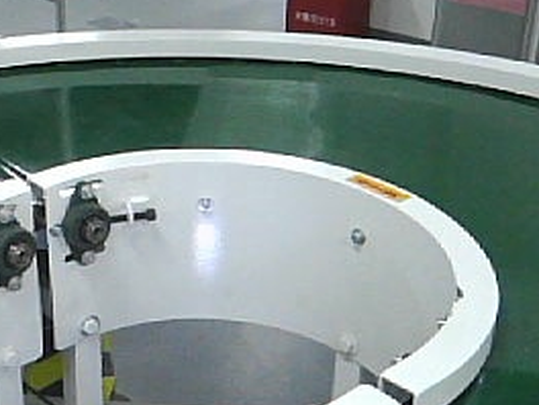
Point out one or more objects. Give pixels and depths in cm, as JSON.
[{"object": "white inner ring guard", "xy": [364, 268], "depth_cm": 119.1}]
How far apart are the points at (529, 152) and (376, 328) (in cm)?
38.5
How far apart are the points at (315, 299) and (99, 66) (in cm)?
65.6
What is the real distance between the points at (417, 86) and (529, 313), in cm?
71.7
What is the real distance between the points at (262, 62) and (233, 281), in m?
0.534
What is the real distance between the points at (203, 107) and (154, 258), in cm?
31.7
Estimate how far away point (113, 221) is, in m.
1.236
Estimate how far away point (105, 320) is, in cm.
129.3
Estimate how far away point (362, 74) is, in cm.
166.9
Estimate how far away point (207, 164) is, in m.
1.244
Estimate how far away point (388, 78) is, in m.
1.651
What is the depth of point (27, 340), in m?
1.224
